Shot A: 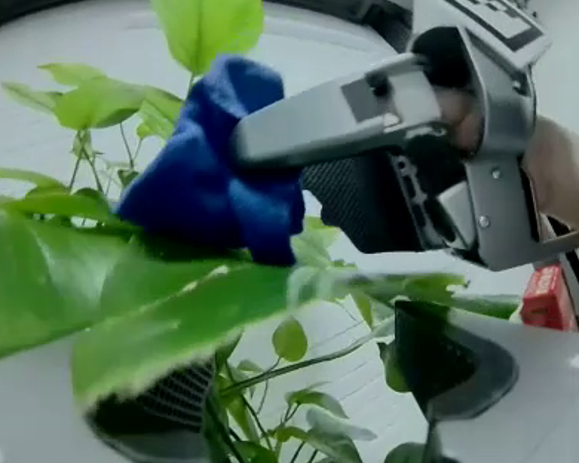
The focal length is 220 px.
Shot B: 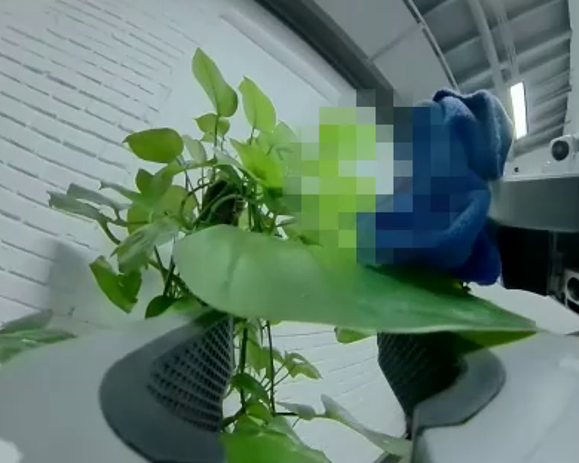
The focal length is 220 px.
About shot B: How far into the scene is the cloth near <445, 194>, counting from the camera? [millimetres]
83 millimetres
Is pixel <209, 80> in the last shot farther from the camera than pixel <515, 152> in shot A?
yes
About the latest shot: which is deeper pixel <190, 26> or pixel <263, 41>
pixel <263, 41>
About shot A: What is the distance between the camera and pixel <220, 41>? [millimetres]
171 millimetres
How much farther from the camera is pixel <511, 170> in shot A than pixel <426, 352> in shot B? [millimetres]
24 millimetres
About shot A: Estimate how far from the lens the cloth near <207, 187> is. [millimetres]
117 millimetres
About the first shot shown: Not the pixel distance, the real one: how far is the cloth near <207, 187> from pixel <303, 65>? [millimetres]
1288 millimetres
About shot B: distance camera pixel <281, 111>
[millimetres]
1149 millimetres
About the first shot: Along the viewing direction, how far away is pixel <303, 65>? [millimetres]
1037 millimetres
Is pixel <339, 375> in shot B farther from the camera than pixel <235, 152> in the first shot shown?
yes
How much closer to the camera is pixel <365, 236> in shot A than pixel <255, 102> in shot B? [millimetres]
261 millimetres
